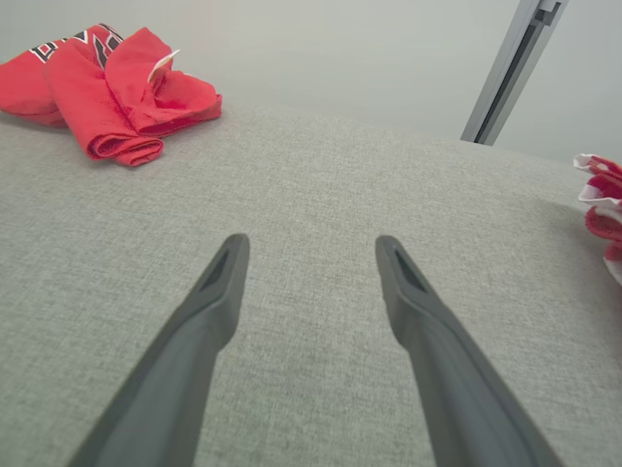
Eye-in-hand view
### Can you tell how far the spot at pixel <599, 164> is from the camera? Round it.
~9 in

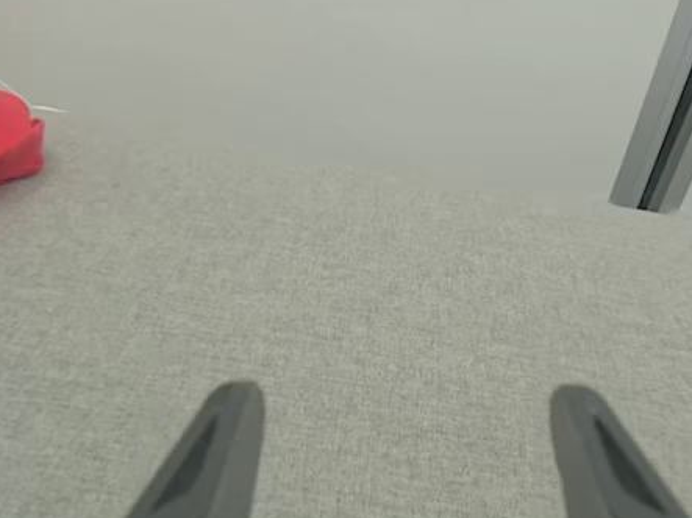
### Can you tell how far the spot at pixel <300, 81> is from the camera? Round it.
~27 in

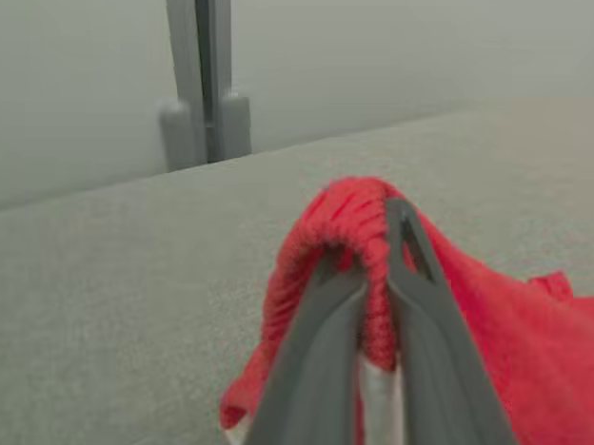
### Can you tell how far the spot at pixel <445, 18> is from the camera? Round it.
~25 in

